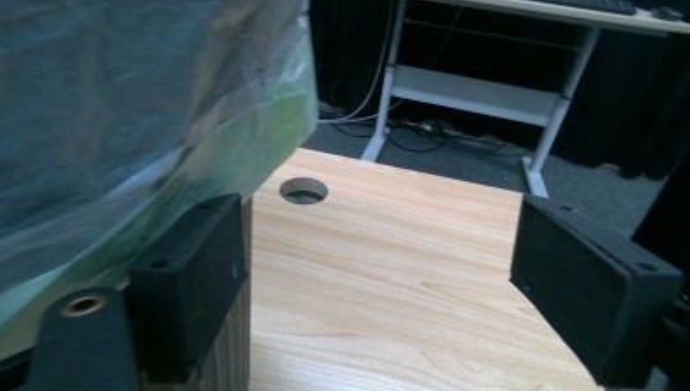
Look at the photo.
1. Which would the camera see as farther away: the surface at (x=308, y=240) or the surface at (x=335, y=312)?
the surface at (x=308, y=240)
2. i need the depth for the surface at (x=659, y=132)
Measure in cm.
170 centimetres
3. The surface at (x=419, y=162) is how far from the camera? Measure in cm.
174 centimetres
4. For the surface at (x=449, y=64) and the surface at (x=367, y=168), which is farther from the camera?
the surface at (x=449, y=64)
5. How far from the camera would you say the surface at (x=611, y=210) is? Measure in cm.
157 centimetres
